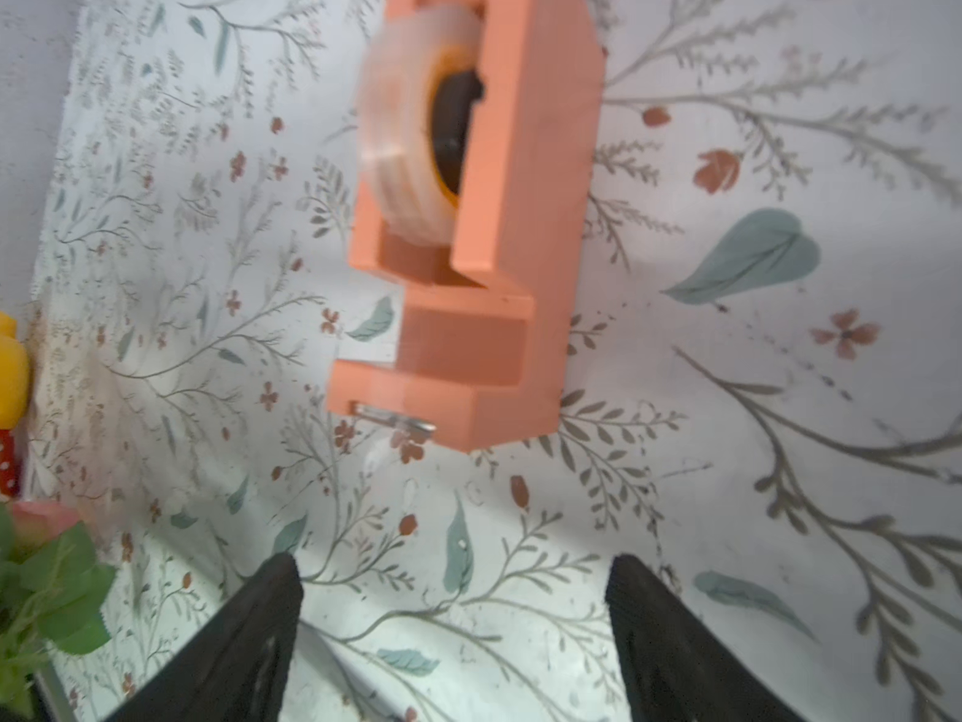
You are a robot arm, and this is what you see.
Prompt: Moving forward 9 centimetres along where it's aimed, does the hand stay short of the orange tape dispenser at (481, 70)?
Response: No

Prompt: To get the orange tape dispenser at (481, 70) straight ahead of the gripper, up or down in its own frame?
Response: Up

